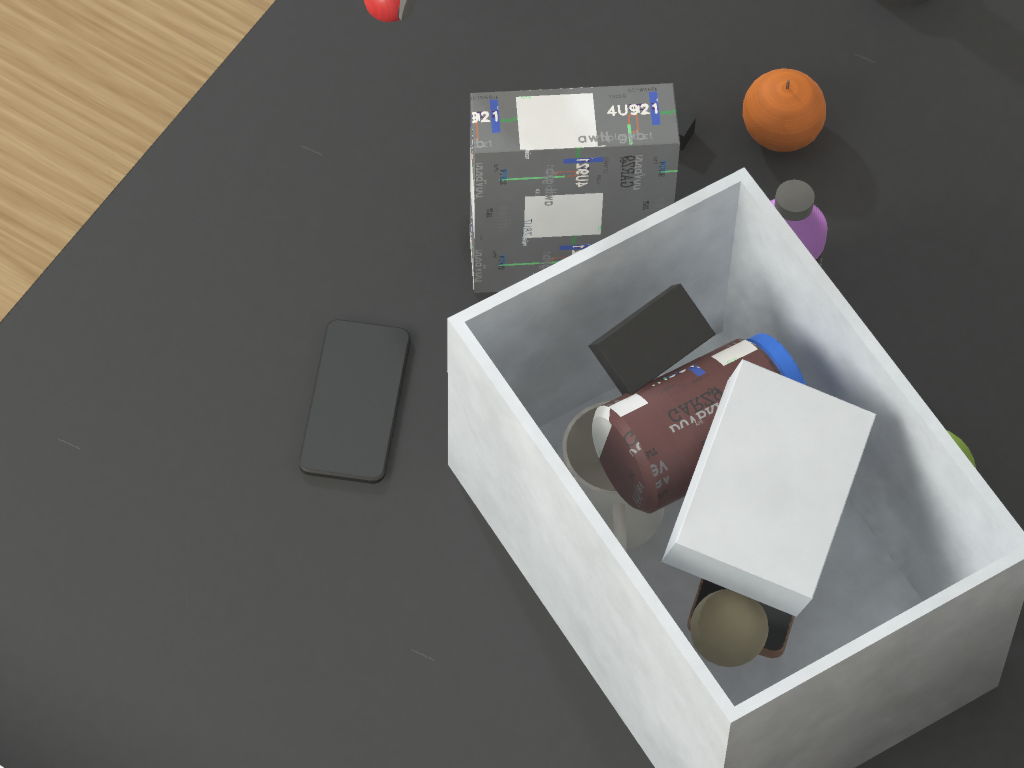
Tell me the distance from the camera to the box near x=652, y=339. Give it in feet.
8.6
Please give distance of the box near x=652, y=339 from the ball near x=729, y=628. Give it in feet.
0.7
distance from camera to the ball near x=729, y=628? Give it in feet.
8.4
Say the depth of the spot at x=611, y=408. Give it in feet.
8.6
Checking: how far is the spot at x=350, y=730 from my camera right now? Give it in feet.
8.8
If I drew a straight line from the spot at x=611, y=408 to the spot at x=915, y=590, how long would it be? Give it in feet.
1.0
